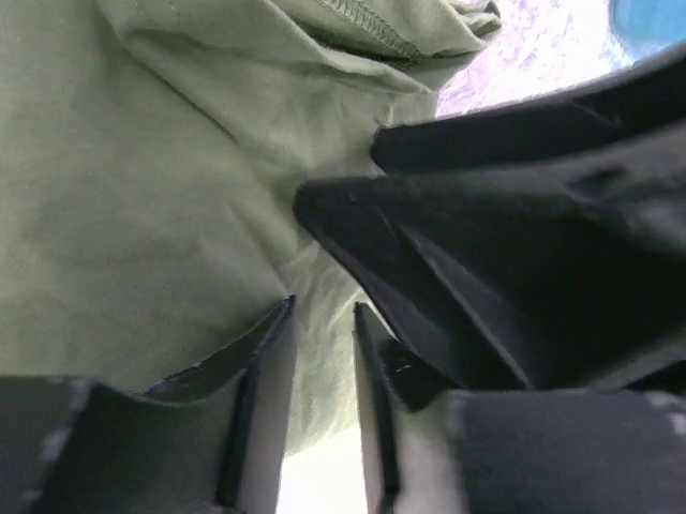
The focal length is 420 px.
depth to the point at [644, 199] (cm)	6
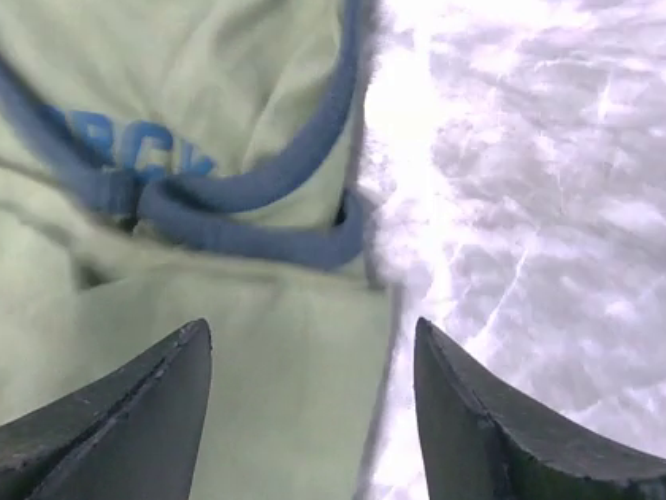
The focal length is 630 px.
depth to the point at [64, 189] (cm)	27
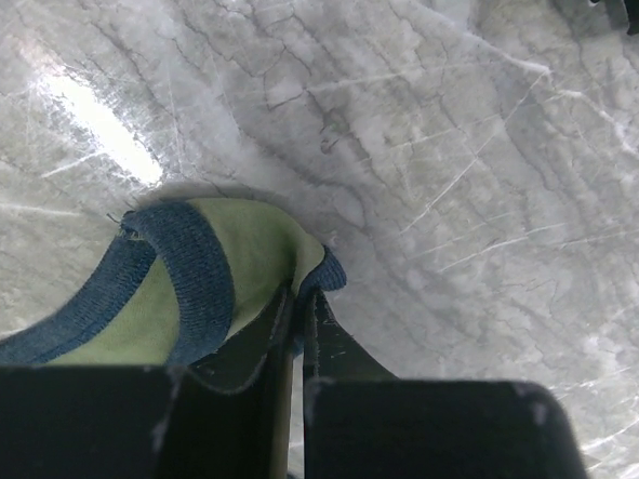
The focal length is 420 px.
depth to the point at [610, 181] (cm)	15
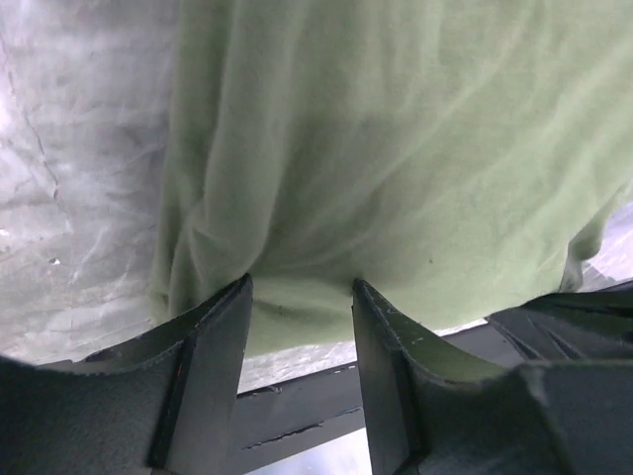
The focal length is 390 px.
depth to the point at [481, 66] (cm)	10
